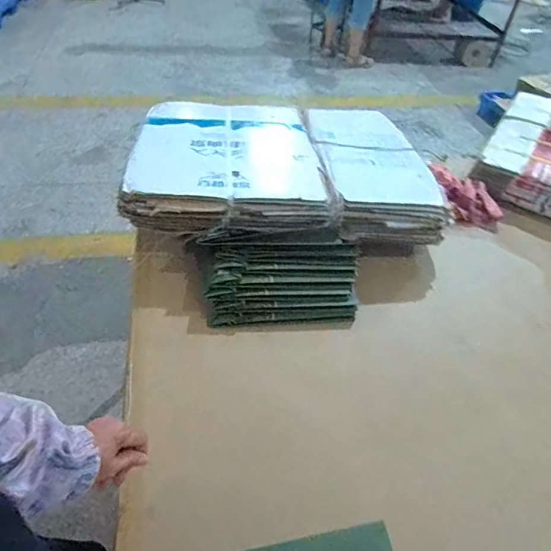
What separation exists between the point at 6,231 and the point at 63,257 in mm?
455

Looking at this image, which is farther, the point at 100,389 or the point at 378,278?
the point at 100,389

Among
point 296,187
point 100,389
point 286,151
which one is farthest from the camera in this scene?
point 100,389

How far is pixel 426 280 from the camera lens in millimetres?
886

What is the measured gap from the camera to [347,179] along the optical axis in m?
0.88

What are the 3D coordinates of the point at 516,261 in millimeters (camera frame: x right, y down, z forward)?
(517, -30, 930)

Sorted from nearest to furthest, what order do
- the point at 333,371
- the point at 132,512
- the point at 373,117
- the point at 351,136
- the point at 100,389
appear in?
the point at 132,512 → the point at 333,371 → the point at 351,136 → the point at 373,117 → the point at 100,389

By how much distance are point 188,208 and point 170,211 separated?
3.3cm

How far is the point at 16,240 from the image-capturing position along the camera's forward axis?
79.75 inches

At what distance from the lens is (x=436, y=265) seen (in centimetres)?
90.7

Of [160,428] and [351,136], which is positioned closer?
[160,428]

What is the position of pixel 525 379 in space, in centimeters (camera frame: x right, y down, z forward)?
(42.9, 17.8, 74.5)

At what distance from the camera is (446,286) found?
874 mm

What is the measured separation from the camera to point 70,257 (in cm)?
192.5

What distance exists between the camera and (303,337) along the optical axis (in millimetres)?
770

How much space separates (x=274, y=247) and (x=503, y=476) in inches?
20.01

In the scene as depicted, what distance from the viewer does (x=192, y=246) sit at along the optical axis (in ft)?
2.82

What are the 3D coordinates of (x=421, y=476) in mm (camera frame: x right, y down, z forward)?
(216, 297, 641)

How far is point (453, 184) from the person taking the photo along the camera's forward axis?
1075 millimetres

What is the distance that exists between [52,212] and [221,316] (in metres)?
1.86

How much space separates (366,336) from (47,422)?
51.3cm

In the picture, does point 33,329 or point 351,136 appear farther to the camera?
point 33,329

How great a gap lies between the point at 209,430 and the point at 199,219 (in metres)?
0.36
